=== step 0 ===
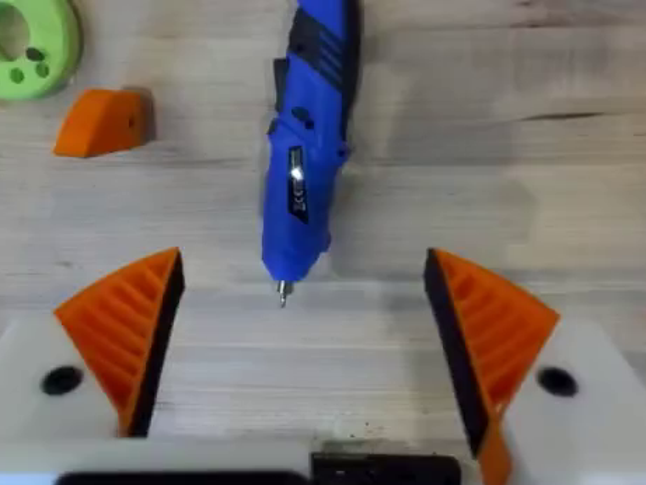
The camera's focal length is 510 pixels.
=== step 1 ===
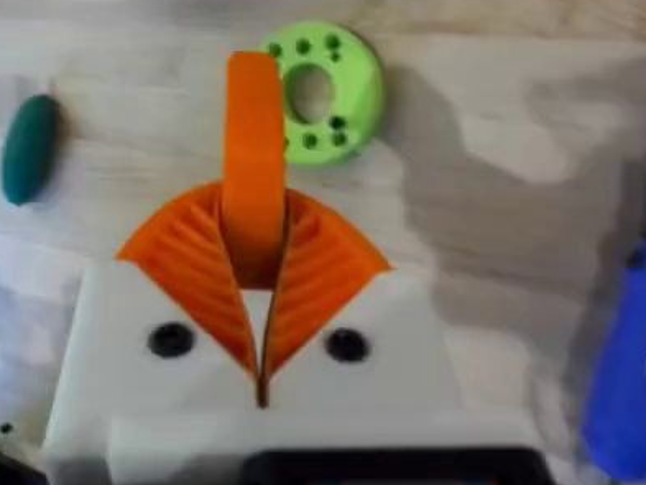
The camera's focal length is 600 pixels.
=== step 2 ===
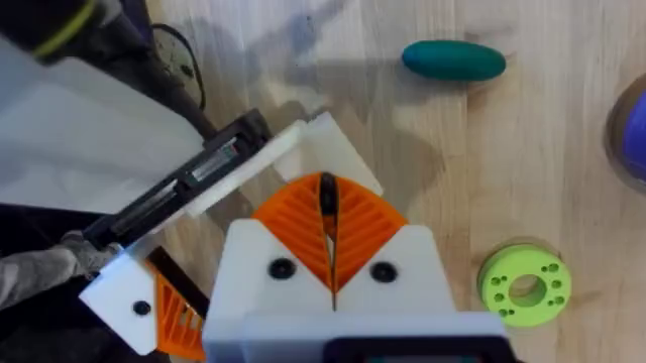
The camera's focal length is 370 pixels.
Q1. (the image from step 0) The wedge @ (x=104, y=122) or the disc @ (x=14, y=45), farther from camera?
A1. the disc

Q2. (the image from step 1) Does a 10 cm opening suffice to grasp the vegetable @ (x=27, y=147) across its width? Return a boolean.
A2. true

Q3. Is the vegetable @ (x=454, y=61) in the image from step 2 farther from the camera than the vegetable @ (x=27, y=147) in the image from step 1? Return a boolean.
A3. false

